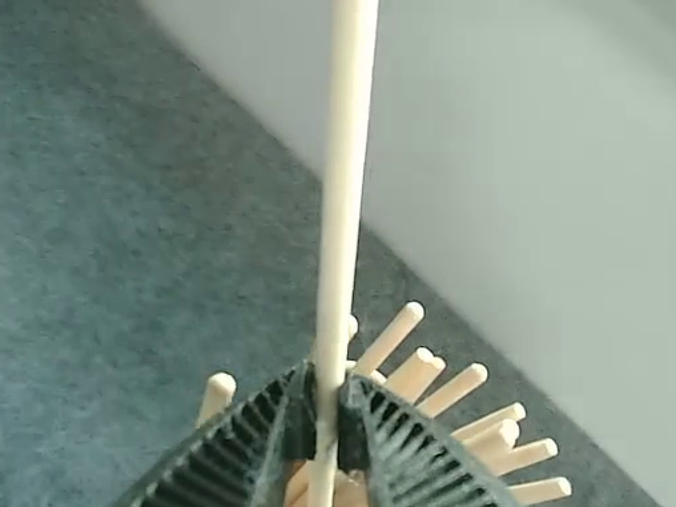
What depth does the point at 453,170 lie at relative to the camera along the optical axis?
0.391m

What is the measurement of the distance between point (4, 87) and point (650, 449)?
1.639 ft

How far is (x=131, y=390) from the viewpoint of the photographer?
0.324 meters

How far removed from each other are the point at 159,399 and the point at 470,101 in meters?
0.246

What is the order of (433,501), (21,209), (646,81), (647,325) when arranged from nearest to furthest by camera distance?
(433,501)
(646,81)
(647,325)
(21,209)

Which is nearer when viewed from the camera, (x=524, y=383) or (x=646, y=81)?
(x=646, y=81)

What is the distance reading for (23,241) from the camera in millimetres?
363

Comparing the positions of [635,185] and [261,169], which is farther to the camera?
[261,169]

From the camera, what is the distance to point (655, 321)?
334 millimetres

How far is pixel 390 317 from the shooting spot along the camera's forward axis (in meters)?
0.414

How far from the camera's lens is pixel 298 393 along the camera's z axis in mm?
115

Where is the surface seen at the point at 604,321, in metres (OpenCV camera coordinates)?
(0.162, 0.041, 0.358)

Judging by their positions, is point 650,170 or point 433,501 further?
point 650,170

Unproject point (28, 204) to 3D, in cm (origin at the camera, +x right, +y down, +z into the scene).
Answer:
(-19.0, -3.0, 38.1)

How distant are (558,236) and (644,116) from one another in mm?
88

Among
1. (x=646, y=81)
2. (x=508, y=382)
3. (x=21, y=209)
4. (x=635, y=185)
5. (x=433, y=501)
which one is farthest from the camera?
(x=508, y=382)

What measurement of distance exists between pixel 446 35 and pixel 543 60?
0.063 m

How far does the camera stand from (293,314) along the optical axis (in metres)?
0.389

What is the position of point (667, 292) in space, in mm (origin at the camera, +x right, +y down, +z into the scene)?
(180, 21, 322)

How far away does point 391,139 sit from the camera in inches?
16.35

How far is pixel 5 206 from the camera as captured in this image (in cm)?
37.4

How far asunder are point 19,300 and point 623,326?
34.5cm

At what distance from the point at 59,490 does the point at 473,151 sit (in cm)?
29.0
